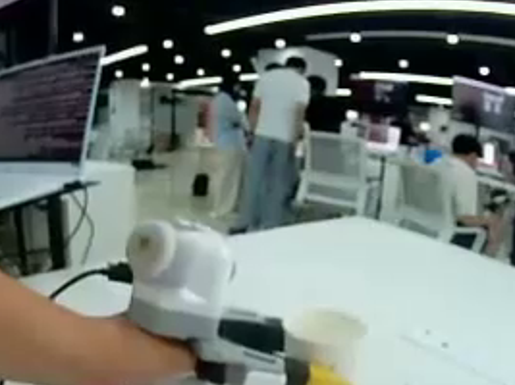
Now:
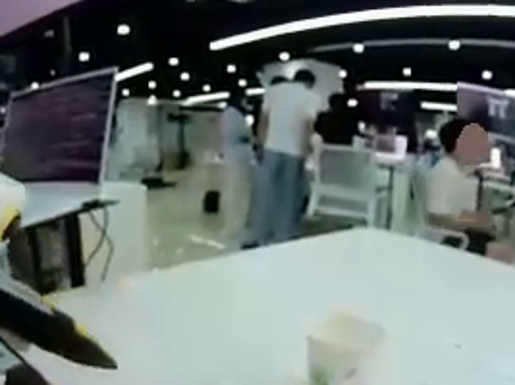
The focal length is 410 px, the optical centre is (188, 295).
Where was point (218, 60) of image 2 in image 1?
[213, 45]
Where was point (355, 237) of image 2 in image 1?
[344, 227]
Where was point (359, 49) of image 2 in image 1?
[356, 38]
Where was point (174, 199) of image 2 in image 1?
[163, 181]
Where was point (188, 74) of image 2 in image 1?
[182, 57]
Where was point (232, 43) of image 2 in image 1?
[228, 28]
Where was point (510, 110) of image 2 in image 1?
[505, 107]
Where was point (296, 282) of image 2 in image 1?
[280, 271]
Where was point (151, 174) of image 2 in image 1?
[141, 156]
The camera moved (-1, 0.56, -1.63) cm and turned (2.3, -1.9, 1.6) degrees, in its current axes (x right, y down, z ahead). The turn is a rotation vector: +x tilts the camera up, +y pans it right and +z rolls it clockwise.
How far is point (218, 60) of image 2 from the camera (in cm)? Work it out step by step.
Match in image 1: (213, 45)
Lens distortion: too large to triangulate
Estimated depth ~ 478.8 cm
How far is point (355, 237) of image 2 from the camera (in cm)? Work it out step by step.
Match in image 1: (344, 227)
Lens distortion: too large to triangulate
Estimated depth ~ 101.0 cm
